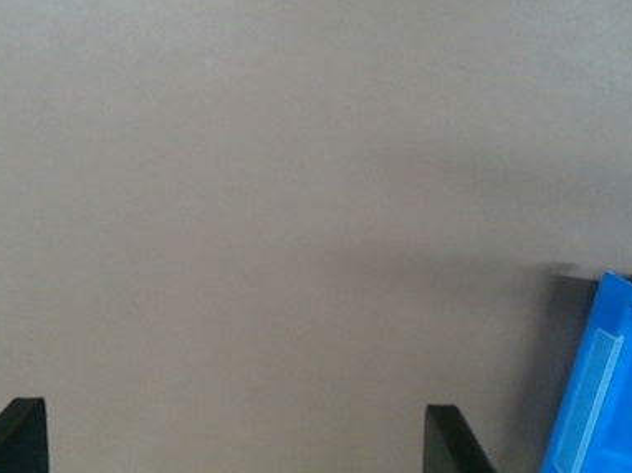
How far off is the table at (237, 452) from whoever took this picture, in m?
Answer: 0.678 m
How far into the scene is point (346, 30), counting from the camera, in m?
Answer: 0.564 m
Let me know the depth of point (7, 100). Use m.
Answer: 0.577 m
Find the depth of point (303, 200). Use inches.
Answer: 23.9 in
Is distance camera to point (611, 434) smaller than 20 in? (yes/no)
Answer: No
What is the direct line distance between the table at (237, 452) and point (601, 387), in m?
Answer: 0.358 m
